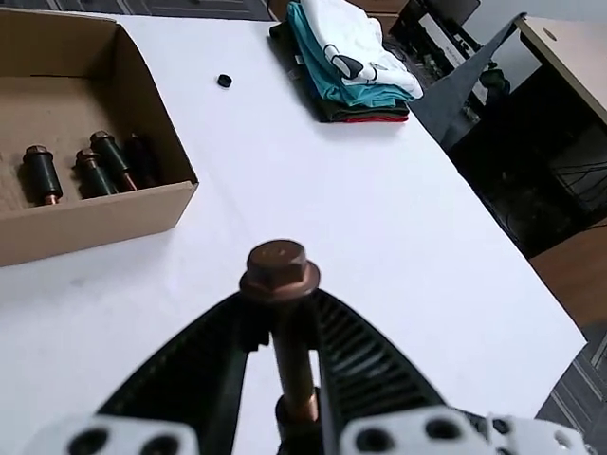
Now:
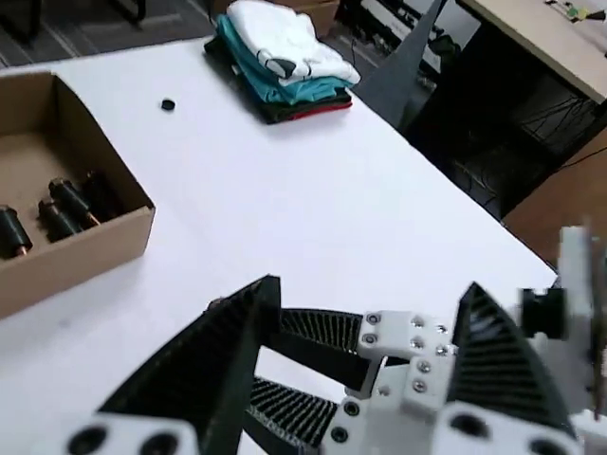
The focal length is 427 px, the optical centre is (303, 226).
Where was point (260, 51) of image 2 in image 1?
[328, 45]
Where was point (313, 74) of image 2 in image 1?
[378, 80]
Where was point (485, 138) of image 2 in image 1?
[518, 181]
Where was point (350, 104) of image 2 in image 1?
[406, 119]
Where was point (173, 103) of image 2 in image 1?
[229, 80]
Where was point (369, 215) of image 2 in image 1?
[406, 236]
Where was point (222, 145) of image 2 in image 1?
[270, 133]
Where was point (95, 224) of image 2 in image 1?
[131, 187]
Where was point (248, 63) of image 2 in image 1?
[312, 55]
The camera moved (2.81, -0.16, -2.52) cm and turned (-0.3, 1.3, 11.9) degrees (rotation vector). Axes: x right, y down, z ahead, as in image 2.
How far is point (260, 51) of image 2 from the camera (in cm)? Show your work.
Match in image 1: (328, 45)
Lens distortion: small
Corrected for the turn = (328, 45) rotated by (0.3, -1.3, -11.9) degrees = (280, 42)
Shift in x = 280 - 260 = 20 px
Pixels from centre = 280 - 303 = -23 px
Depth = (focal length * move right - pixels from centre * move ahead) / shift = (427 * 2.81 - (-23) * (-2.52)) / 20 = (1199.87 - 57.96) / 20 = 1141.91 / 20 = 57.1 cm
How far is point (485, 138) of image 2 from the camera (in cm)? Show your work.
Match in image 1: (518, 181)
Lens distortion: small
Corrected for the turn = (518, 181) rotated by (0.3, -1.3, -11.9) degrees = (492, 137)
Shift in x = 492 - 485 = 7 px, too small to triangulate
Depth ~ 221.2 cm
